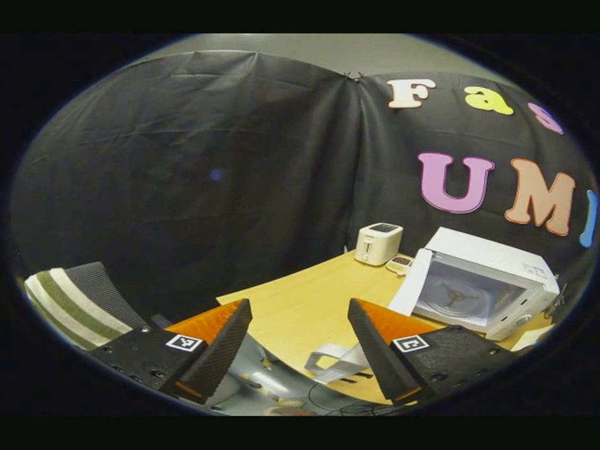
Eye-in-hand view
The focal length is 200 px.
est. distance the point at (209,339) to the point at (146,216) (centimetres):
65
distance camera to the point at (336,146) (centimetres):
82
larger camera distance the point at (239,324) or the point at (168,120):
point at (168,120)
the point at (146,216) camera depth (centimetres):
52
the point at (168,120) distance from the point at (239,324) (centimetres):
72
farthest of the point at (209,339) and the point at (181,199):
point at (181,199)
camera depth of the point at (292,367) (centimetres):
28
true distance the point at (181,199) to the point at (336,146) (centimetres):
68
